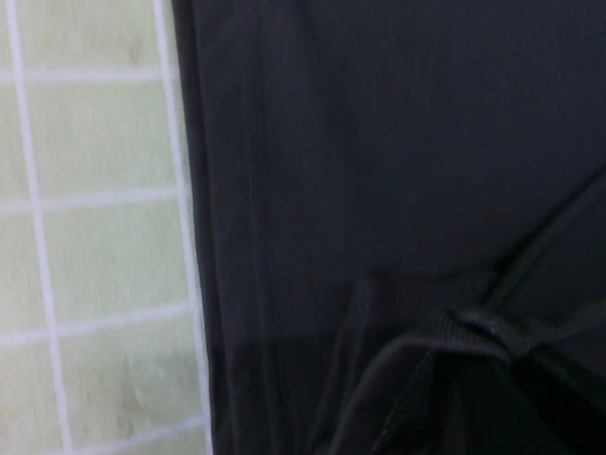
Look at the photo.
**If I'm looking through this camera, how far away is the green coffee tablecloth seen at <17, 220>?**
roughly 18.5 cm

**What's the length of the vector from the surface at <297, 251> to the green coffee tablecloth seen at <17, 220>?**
roughly 9.5 cm

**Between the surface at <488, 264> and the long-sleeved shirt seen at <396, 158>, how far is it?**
roughly 5.5 cm

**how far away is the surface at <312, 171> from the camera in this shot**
roughly 19.9 cm

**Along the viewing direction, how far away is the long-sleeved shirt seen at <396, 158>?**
roughly 20.8 cm

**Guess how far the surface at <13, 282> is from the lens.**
roughly 18.5 cm

